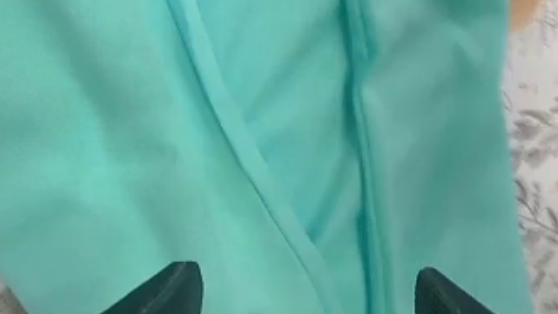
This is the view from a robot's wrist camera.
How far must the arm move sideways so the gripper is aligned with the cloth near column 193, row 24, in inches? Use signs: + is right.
-1.5
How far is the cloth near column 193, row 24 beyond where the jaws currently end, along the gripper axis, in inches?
4.1
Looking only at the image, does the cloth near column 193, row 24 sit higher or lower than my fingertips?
higher
